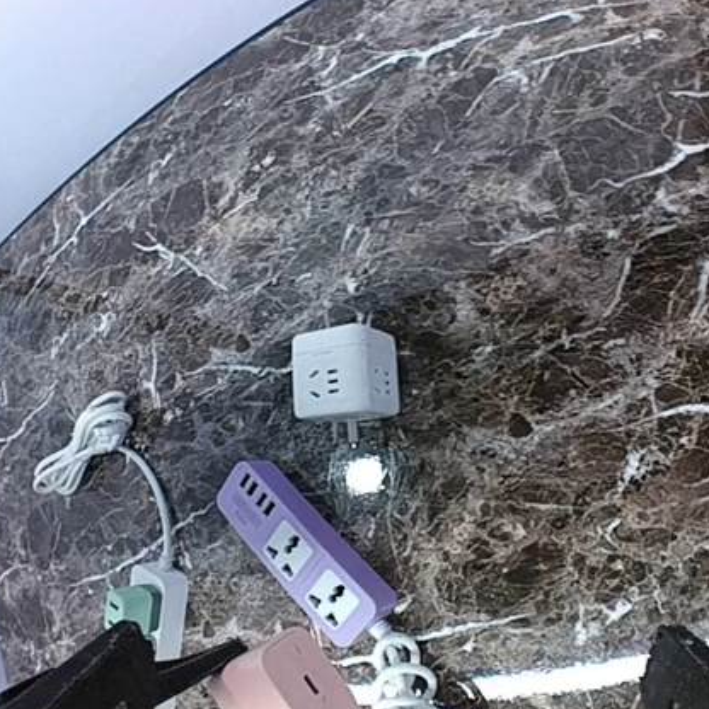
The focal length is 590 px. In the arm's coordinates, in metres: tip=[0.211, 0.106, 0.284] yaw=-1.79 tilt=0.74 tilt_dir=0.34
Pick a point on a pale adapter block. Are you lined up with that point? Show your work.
Pale adapter block: pixel (282, 692)
Spot straight below the gripper: (600, 517)
Error right in the image ~ -0.077 m
Error up in the image ~ -0.045 m
Image right, in the arm's axes = (cos(yaw), sin(yaw)) = (cos(-1.79), sin(-1.79)) = (-0.217, -0.976)
Image up, in the arm's axes = (-sin(yaw), cos(yaw)) = (0.976, -0.217)
Move = error right * image right + error up * image up = -0.077 * (-0.217, -0.976) + (-0.045) * (0.976, -0.217) = (-0.027, 0.085) m
New position = tip + move = (0.211, 0.106) + (-0.027, 0.085) = (0.184, 0.191) m
Length of the move = sqrt((-0.027)**2 + 0.085**2) = 0.089 m
Lined up (within 0.02 m)? 0.089 >= 0.02, so no
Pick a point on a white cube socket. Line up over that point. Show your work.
White cube socket: pixel (341, 363)
Spot straight below the gripper: (600, 517)
Error right in the image ~ -0.151 m
Error up in the image ~ 0.099 m
Image right, in the arm's axes = (cos(yaw), sin(yaw)) = (cos(-1.79), sin(-1.79)) = (-0.217, -0.976)
Image up, in the arm's axes = (-sin(yaw), cos(yaw)) = (0.976, -0.217)
Move = error right * image right + error up * image up = -0.151 * (-0.217, -0.976) + 0.099 * (0.976, -0.217) = (0.129, 0.126) m
New position = tip + move = (0.211, 0.106) + (0.129, 0.126) = (0.340, 0.232) m
Length of the move = sqrt(0.129**2 + 0.126**2) = 0.180 m
Lined up already (within 0.02 m)? 0.180 >= 0.02, so no
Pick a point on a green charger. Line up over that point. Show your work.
Green charger: pixel (137, 602)
Spot straight below the gripper: (600, 517)
Error right in the image ~ -0.359 m
Error up in the image ~ -0.087 m
Image right, in the arm's axes = (cos(yaw), sin(yaw)) = (cos(-1.79), sin(-1.79)) = (-0.217, -0.976)
Image up, in the arm's axes = (-sin(yaw), cos(yaw)) = (0.976, -0.217)
Move = error right * image right + error up * image up = -0.359 * (-0.217, -0.976) + (-0.087) * (0.976, -0.217) = (-0.007, 0.369) m
New position = tip + move = (0.211, 0.106) + (-0.007, 0.369) = (0.204, 0.475) m
Length of the move = sqrt((-0.007)**2 + 0.369**2) = 0.369 m
Lined up already (within 0.02 m)? 0.369 >= 0.02, so no
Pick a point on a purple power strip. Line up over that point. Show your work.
Purple power strip: pixel (326, 576)
Spot straight below the gripper: (600, 517)
Error right in the image ~ -0.182 m
Error up in the image ~ -0.044 m
Image right, in the arm's axes = (cos(yaw), sin(yaw)) = (cos(-1.79), sin(-1.79)) = (-0.217, -0.976)
Image up, in the arm's axes = (-sin(yaw), cos(yaw)) = (0.976, -0.217)
Move = error right * image right + error up * image up = -0.182 * (-0.217, -0.976) + (-0.044) * (0.976, -0.217) = (-0.003, 0.187) m
New position = tip + move = (0.211, 0.106) + (-0.003, 0.187) = (0.208, 0.293) m
Length of the move = sqrt((-0.003)**2 + 0.187**2) = 0.187 m
Lined up already (within 0.02 m)? 0.187 >= 0.02, so no
